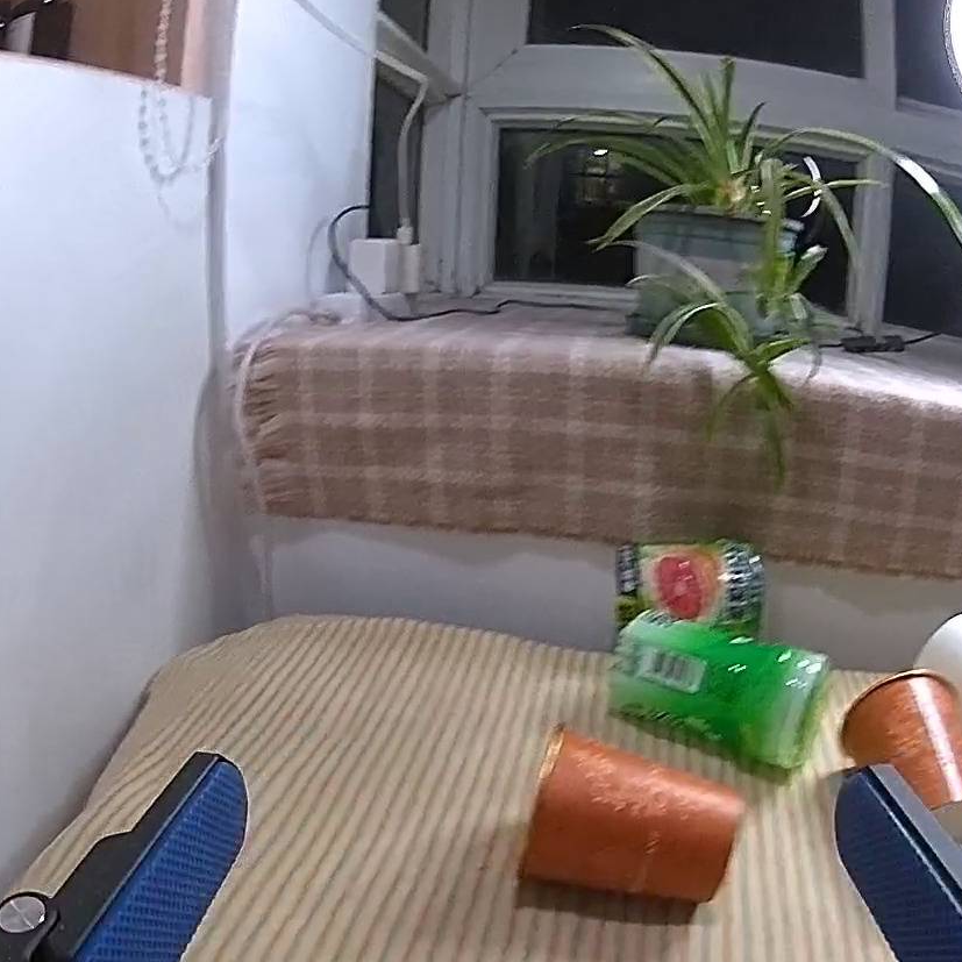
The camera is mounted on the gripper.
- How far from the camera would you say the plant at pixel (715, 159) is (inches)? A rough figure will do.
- 20 inches
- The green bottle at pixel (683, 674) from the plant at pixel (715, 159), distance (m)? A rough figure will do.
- 0.42 meters
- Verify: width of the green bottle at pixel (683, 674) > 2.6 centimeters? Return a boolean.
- true
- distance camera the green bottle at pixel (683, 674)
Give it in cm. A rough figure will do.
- 38 centimeters
